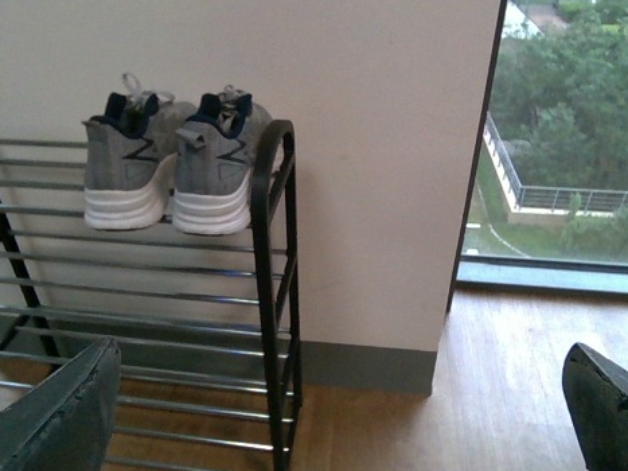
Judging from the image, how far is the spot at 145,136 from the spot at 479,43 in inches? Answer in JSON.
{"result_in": 15.5}
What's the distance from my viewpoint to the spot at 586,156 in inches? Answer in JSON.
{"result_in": 43.0}
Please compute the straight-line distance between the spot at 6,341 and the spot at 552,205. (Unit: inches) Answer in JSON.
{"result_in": 43.4}
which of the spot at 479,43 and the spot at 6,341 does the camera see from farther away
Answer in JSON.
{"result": "spot at 6,341"}
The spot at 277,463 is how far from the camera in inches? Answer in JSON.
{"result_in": 30.5}
